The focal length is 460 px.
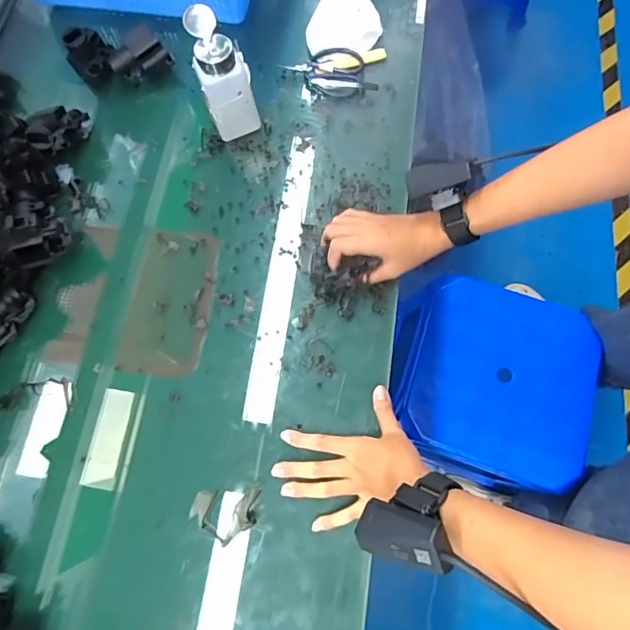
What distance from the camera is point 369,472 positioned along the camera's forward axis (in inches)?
17.77

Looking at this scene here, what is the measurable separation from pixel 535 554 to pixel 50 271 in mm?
570

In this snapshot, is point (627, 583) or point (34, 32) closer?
point (627, 583)

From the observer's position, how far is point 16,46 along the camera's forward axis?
119.7cm

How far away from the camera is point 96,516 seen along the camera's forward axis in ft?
3.044

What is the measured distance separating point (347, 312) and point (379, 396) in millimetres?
95

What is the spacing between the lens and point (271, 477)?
0.490 metres

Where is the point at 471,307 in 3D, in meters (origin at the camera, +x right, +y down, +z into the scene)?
(0.272, -0.019, 0.791)

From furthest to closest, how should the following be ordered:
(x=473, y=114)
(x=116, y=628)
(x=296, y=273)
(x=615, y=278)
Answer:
(x=615, y=278) → (x=473, y=114) → (x=116, y=628) → (x=296, y=273)

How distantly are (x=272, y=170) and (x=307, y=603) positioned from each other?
0.459m

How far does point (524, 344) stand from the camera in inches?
30.45

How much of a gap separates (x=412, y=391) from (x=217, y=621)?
1.042m

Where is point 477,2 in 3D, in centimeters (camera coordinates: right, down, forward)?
(50.3, -96.3, 128.6)

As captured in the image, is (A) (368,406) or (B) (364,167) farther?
(B) (364,167)

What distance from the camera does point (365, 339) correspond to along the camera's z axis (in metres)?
0.515

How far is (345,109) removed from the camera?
0.573 meters

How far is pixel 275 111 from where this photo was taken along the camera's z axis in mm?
579

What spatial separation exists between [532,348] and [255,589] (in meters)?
0.552

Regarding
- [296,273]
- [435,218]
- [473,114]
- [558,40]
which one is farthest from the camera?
[558,40]

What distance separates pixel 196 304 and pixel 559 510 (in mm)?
655

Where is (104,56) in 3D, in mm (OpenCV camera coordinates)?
(-274, -339, 568)

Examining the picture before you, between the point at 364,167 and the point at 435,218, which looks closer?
the point at 435,218

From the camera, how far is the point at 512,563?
0.326 m
